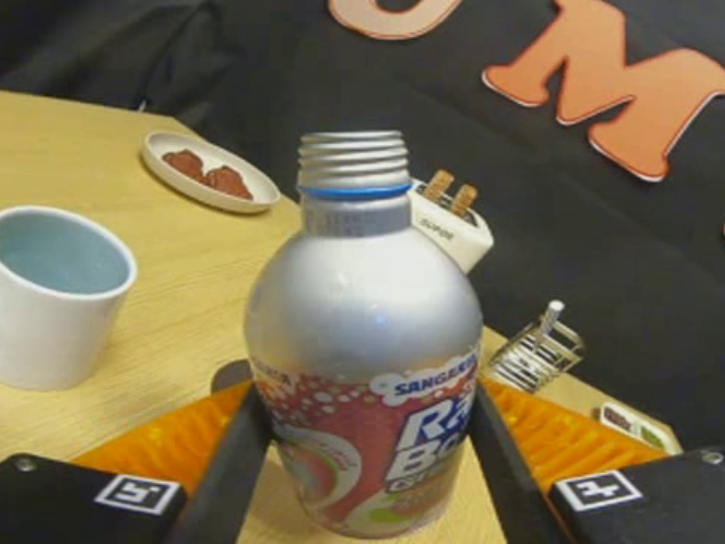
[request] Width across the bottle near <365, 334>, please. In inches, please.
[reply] It's about 2.3in across.
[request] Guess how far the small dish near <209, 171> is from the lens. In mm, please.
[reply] 691mm, roughly.
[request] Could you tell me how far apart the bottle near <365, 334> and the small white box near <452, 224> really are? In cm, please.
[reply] It comes to 40.5cm.
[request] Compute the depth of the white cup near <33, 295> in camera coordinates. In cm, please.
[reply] Estimated at 18.5cm.
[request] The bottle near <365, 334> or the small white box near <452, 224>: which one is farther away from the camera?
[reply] The small white box is the farther one.
